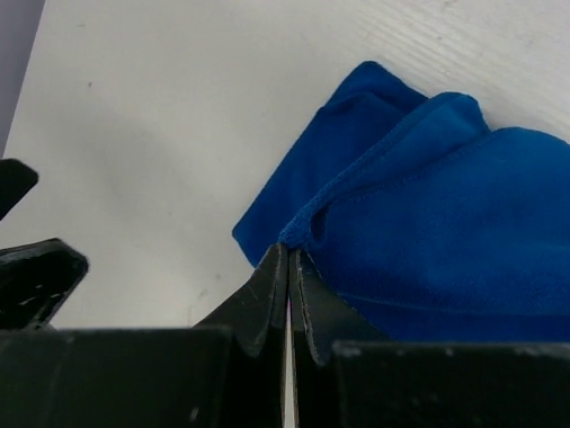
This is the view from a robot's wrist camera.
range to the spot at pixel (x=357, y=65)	25.7cm
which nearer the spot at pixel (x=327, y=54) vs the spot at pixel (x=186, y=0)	the spot at pixel (x=327, y=54)
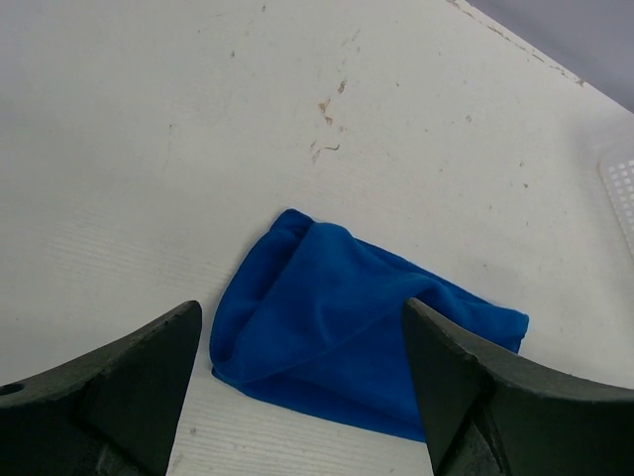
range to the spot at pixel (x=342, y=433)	32.1cm
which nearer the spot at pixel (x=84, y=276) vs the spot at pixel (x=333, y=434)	the spot at pixel (x=84, y=276)
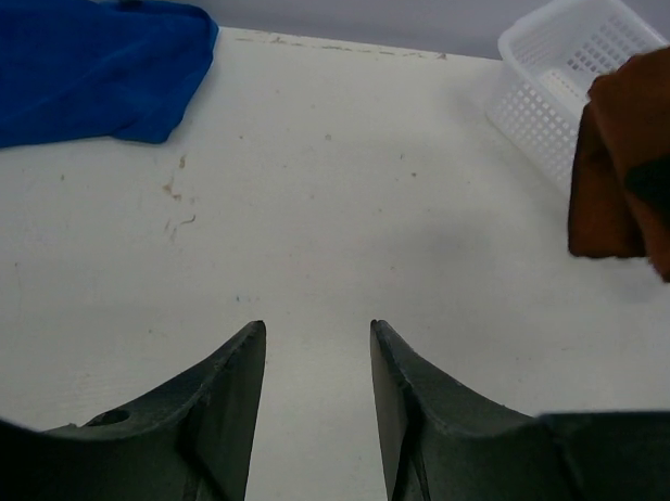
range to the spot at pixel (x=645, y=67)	26.5cm
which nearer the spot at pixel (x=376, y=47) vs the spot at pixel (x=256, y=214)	the spot at pixel (x=256, y=214)
